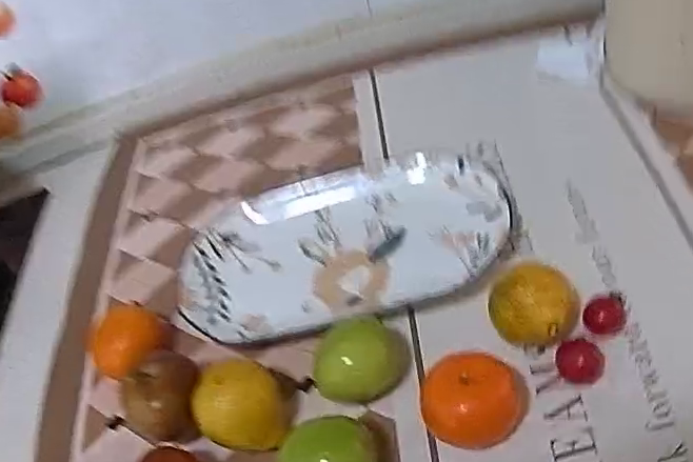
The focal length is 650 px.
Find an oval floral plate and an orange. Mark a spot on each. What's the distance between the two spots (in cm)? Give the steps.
Oval floral plate: at (307, 256), depth ≈ 54.0 cm
Orange: at (471, 394), depth ≈ 39.3 cm
Offset across the image ≈ 15.6 cm
Depth offset = 54.0 - 39.3 = 14.7 cm
Distance = sqrt(offset across the image^2 + depth offset^2) = sqrt(15.6^2 + 14.7^2) = 21.4 cm
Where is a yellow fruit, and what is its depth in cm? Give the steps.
Position in the image: (535, 303)
Opposite edges: (502, 336), (564, 275)
Span in the image = sqrt((564 - 502)^2 + (336 - 275)^2) = 87 px
Physical span ≈ 5.9 cm
Distance = focal length * physical span / span in the image = 650 * 5.9 / 87 = 44.1 cm
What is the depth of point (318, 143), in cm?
64.8
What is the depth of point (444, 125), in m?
0.63
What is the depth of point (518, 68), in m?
0.66
